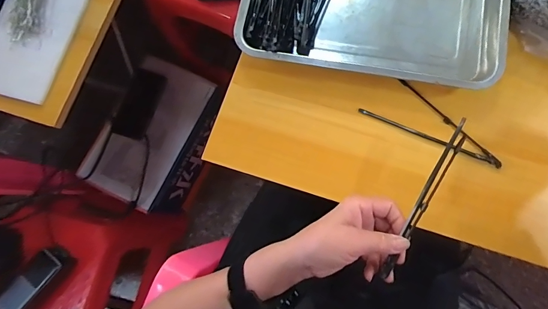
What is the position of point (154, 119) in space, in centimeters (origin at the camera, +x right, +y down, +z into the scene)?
(-26.6, -8.4, 87.8)

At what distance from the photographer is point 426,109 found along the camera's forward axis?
0.440m

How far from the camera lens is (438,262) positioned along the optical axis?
1.701ft

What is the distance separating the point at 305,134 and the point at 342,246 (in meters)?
0.172

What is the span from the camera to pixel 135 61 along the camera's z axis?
0.862 metres

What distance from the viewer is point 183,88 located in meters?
0.860

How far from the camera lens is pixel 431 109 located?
43.9cm

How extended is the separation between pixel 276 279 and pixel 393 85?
0.905 feet

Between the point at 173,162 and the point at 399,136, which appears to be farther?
the point at 173,162

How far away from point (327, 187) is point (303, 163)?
0.147 feet

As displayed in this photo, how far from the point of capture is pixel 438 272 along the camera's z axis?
0.519 meters

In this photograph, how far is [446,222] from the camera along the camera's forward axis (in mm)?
422

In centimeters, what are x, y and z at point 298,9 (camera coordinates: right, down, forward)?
(3.5, -19.4, 46.7)

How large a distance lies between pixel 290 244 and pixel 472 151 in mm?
252

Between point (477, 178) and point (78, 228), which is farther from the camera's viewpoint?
point (78, 228)

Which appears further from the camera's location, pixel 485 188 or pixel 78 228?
pixel 78 228

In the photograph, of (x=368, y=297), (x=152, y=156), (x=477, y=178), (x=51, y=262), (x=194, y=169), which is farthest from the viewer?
(x=194, y=169)

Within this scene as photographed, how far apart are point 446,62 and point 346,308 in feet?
1.283

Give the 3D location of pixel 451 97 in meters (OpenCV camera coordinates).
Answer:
(0.232, -0.074, 0.435)

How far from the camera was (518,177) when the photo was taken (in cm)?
40.6

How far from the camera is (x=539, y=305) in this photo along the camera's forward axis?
34.13 inches

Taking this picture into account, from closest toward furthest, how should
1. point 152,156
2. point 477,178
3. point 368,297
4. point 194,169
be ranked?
point 477,178 → point 368,297 → point 152,156 → point 194,169

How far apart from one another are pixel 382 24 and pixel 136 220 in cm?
65.3
